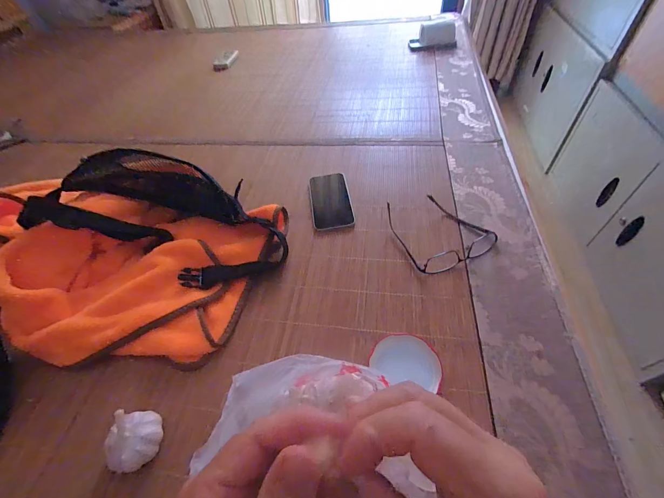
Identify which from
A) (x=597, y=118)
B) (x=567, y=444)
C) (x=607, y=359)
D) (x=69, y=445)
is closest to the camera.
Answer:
(x=567, y=444)

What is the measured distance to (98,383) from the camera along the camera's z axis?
0.391 meters

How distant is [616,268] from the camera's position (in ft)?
2.879

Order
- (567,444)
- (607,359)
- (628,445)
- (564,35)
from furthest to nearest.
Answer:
1. (564,35)
2. (607,359)
3. (628,445)
4. (567,444)

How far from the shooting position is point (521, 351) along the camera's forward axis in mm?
372

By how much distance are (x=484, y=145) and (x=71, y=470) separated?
2.685 feet

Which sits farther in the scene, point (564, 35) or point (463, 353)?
point (564, 35)

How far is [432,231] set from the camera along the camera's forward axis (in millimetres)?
504

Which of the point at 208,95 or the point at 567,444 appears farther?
the point at 208,95

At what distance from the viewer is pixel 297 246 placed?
506mm

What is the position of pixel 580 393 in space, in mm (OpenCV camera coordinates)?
(270, 157, 334)

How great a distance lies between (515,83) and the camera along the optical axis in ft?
5.341

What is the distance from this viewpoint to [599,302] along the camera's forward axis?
0.927m

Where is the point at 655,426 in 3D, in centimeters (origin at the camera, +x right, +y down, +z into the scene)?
(75.4, 41.5, 71.7)

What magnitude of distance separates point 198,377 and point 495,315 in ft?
1.272

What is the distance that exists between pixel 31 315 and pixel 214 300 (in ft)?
0.715

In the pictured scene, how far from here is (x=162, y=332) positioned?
40.8 centimetres

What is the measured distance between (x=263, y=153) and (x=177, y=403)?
521mm

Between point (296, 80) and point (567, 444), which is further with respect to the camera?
point (296, 80)

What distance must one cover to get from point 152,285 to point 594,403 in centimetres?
55.0

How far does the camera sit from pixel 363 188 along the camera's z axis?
0.584 metres

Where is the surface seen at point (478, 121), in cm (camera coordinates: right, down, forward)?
(33.8, -29.4, 70.9)

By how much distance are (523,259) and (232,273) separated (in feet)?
1.414
